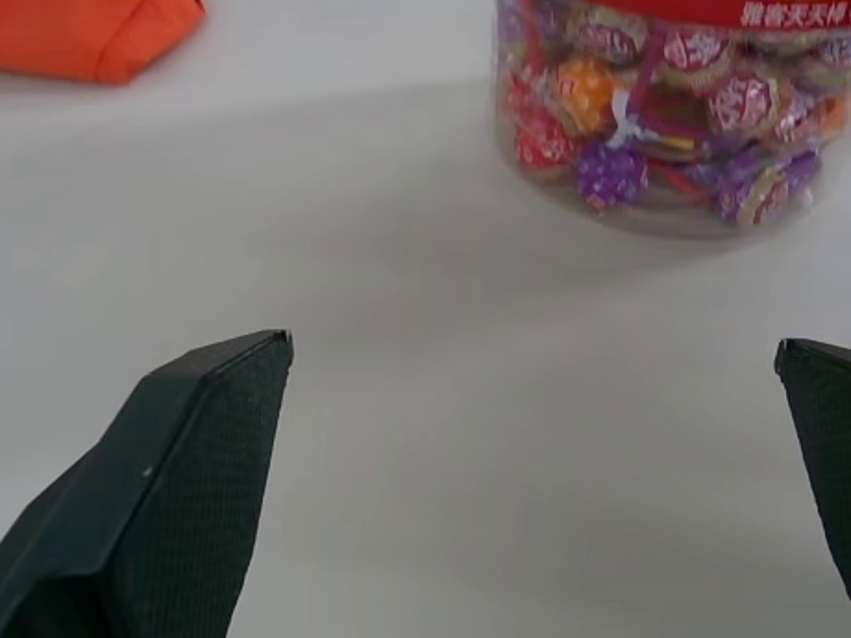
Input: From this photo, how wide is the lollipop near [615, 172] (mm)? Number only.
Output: 22
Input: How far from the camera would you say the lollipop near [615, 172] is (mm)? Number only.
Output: 238
